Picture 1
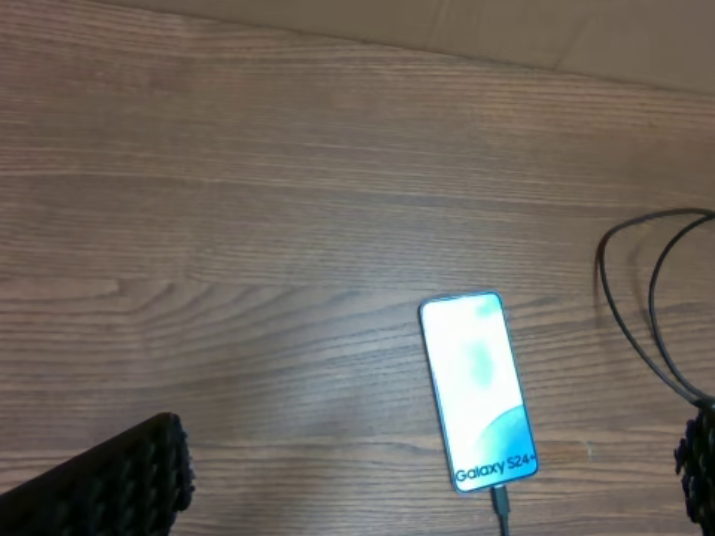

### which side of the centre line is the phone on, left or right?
right

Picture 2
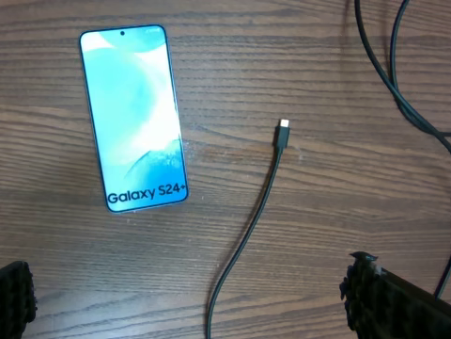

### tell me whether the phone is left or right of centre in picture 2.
left

